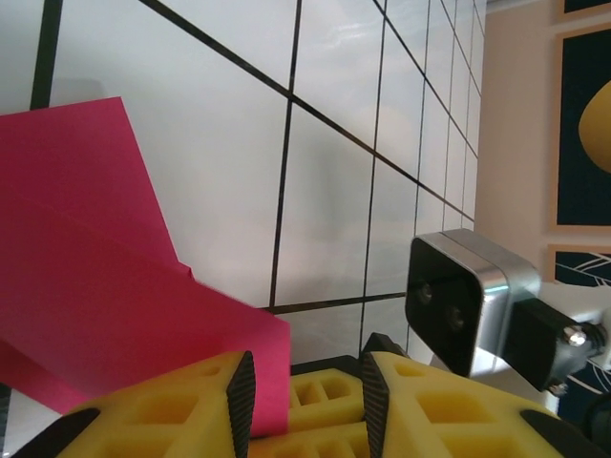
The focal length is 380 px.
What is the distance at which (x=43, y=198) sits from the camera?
0.303 ft

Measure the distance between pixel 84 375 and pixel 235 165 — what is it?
0.287ft

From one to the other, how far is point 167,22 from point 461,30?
46.4 centimetres

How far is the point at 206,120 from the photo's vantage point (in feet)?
0.447

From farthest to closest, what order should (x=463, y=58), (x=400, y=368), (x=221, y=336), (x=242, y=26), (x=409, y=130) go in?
(x=463, y=58), (x=409, y=130), (x=242, y=26), (x=221, y=336), (x=400, y=368)

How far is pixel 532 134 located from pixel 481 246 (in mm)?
588

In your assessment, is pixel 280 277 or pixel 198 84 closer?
pixel 198 84

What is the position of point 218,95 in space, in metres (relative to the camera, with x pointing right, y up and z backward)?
(-0.032, 0.050, -0.140)

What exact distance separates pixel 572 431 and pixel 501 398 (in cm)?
1.1

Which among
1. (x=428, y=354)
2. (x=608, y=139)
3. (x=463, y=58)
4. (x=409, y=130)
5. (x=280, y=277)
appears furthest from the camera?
(x=608, y=139)

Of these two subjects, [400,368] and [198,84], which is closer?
[400,368]

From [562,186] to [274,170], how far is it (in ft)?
1.925

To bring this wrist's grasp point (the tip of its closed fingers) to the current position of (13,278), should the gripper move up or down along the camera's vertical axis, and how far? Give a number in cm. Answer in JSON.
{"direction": "up", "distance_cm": 2.4}

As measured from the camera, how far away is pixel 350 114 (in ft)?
0.751

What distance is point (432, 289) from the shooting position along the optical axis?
138mm

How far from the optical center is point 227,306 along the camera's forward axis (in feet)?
0.334

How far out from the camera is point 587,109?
1.889ft

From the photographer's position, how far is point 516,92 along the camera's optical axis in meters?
0.623

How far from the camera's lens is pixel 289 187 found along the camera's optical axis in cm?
18.0

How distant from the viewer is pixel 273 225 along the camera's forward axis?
6.71 inches

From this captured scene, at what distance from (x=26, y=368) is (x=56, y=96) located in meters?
0.068

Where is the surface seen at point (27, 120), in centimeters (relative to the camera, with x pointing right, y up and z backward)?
(-6.6, 2.6, -8.9)

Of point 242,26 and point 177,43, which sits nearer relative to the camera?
point 177,43

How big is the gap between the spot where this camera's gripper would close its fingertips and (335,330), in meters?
0.133

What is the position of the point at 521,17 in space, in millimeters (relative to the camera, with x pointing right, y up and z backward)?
(369, 362, -633)

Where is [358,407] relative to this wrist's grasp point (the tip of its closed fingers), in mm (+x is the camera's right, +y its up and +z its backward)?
(18, -30, -42)

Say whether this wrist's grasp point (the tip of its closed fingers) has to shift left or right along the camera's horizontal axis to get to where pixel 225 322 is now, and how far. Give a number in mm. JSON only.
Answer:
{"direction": "left", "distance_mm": 23}
